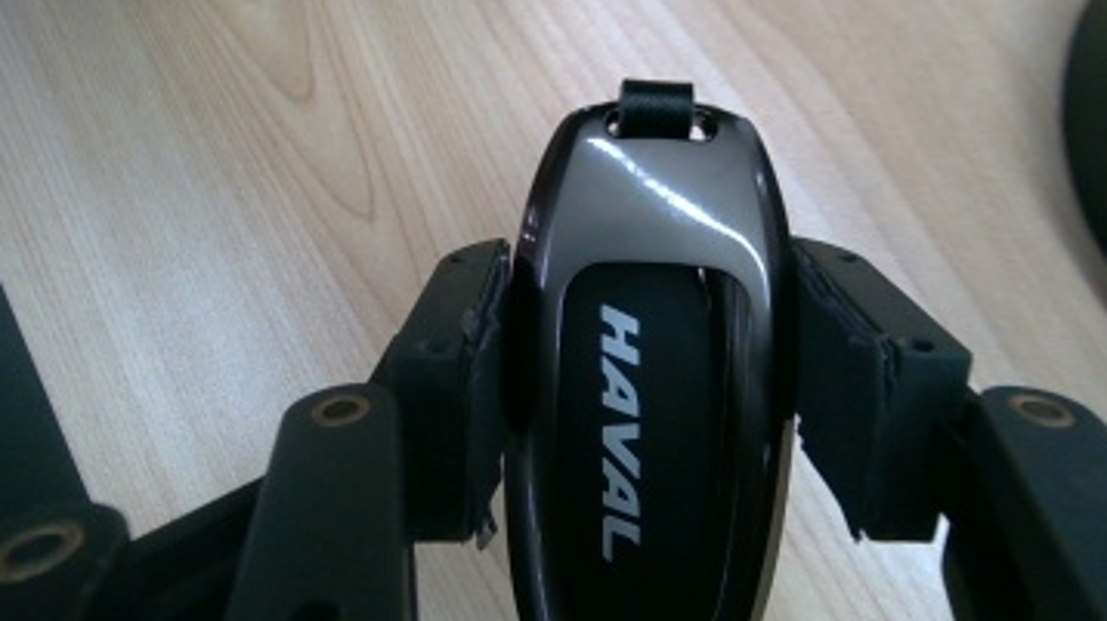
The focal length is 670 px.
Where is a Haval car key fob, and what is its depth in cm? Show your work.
Position in the image: (647, 387)
Opposite edges: (508, 350), (786, 350)
Size in the image = 786 - 508 = 278 px
Real size ≈ 3.4 cm
Distance = focal length × real size / size in the image = 670 × 3.4 / 278 = 8.2 cm
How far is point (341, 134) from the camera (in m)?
0.19
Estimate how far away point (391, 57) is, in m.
0.19
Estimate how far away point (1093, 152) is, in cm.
17.0
